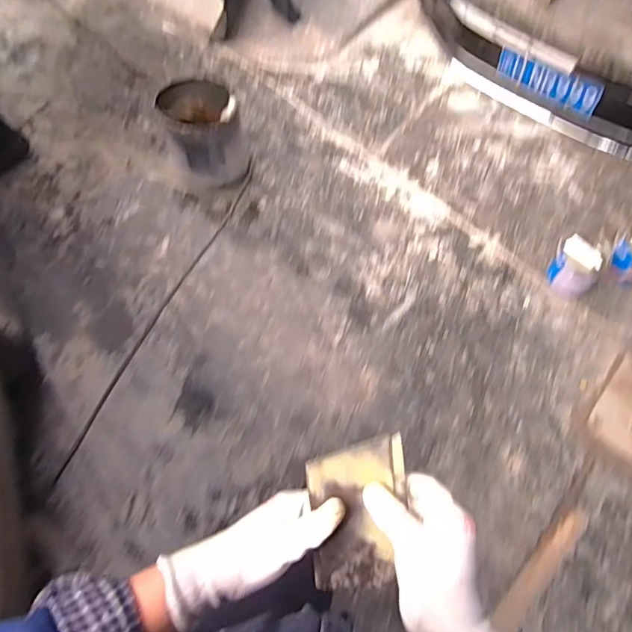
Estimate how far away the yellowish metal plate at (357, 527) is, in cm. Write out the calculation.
Opposite edges: (355, 444), (355, 589)
True span ≈ 12.4 cm
Apparent span = 589 - 444 = 145 px
Focal length ≈ 480 px
Depth = focal length × true span / apparent span = 480 × 12.4 / 145 = 41.0 cm
